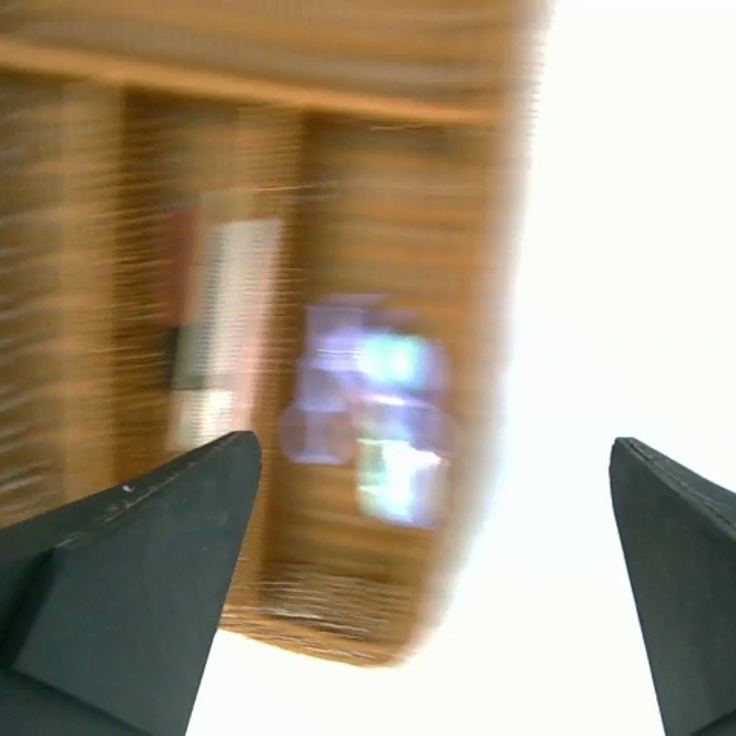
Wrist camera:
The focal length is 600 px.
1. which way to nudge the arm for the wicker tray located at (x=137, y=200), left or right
left
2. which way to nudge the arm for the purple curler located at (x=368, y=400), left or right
left
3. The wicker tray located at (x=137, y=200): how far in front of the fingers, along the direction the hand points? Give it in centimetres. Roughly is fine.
about 18 cm
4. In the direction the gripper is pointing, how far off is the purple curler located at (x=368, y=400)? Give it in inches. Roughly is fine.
about 4 in
